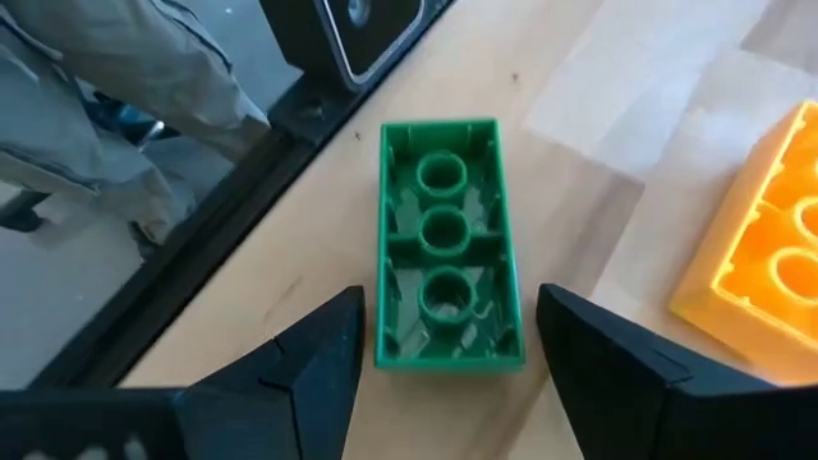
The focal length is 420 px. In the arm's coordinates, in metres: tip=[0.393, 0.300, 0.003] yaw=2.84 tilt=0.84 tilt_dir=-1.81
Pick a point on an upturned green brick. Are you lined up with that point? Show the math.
Upturned green brick: pixel (446, 266)
Going straight down, the gripper lands at: (455, 301)
Gap right in the picture ≈ -0.002 m
Gap up in the picture ≈ 0.007 m
Picture right, in the arm's axes = (cos(yaw), sin(yaw)) = (cos(2.84), sin(2.84)) = (-0.955, 0.297)
Picture up, in the arm's axes = (-sin(yaw), cos(yaw)) = (-0.297, -0.955)
Move = gap right × picture right + gap up × picture up = -0.002 × (-0.955, 0.297) + 0.007 × (-0.297, -0.955) = (0.000, -0.007) m
Target = tip + move = (0.393, 0.300) + (0.000, -0.007) = (0.393, 0.293) m
Distance to move = √(0.000² + (-0.007)²) = 0.007 m
Lined up (within 0.02 m)? 0.007 < 0.02, so yes
